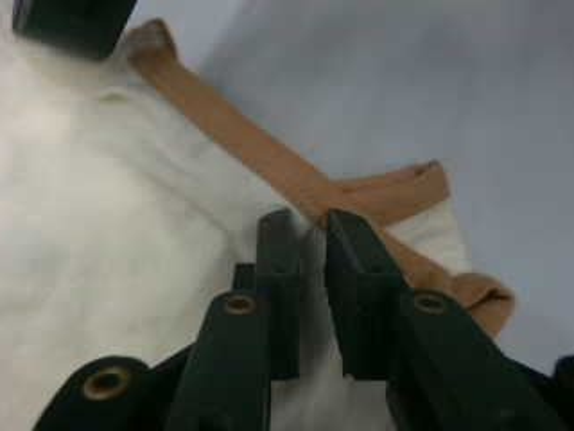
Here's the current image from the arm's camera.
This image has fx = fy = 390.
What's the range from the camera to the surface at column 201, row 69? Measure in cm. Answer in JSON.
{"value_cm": 15.6}
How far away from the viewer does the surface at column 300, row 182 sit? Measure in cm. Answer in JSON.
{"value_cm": 9.9}
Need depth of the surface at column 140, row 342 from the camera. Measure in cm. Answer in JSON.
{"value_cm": 9.0}
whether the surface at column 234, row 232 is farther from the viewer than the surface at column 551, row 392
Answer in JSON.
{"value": true}
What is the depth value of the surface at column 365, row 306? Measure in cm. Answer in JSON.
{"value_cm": 7.3}
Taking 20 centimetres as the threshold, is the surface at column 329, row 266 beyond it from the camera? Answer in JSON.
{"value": false}
